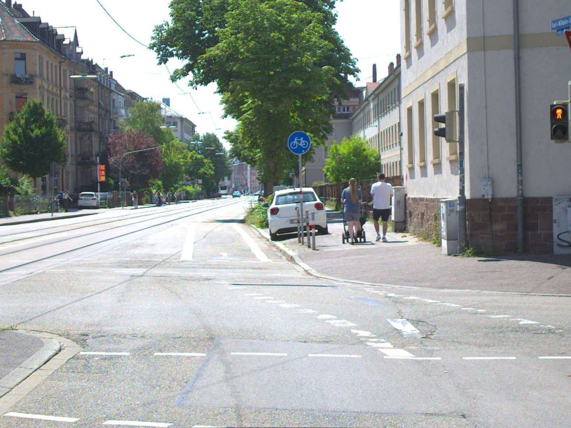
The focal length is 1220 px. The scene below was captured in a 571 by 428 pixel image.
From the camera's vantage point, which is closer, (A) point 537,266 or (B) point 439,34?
(A) point 537,266

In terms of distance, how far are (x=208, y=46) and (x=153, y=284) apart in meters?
42.2

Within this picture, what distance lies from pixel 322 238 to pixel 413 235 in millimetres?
2815

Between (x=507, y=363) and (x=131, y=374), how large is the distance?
3.35 metres

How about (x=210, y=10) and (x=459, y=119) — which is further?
(x=210, y=10)

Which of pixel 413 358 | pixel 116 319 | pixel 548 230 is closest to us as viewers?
pixel 413 358

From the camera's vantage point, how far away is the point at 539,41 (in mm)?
22862

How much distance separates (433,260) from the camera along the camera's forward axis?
23.3 metres

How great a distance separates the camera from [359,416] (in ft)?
27.9

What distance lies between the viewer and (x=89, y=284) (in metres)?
19.1

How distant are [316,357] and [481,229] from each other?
12645 millimetres

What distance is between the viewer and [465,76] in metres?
24.9

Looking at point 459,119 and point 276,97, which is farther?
point 276,97

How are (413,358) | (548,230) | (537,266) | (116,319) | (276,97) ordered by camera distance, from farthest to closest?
(276,97)
(548,230)
(537,266)
(116,319)
(413,358)

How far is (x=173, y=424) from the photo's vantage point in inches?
315

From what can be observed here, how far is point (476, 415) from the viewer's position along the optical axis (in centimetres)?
863

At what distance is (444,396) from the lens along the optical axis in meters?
9.25

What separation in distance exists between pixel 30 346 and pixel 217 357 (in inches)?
69.6

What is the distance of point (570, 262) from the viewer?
21.3 metres

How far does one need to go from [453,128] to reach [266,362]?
16.9 metres

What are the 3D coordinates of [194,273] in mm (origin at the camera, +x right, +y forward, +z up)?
(-1649, 22165, -1078)

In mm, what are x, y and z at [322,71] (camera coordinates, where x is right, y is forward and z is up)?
(1560, 51550, 5985)

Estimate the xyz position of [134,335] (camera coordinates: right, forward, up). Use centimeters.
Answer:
(-155, 1250, -123)
